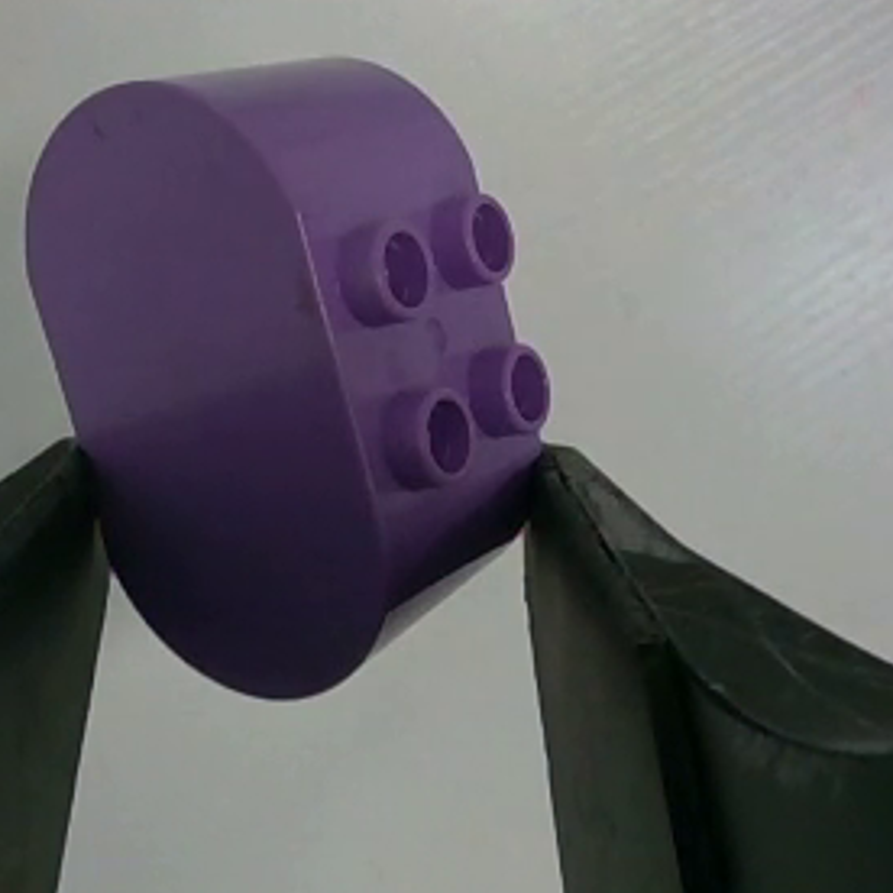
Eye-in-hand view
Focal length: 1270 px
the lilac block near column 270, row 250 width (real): 48 millimeters.
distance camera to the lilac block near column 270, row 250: 115 millimeters.
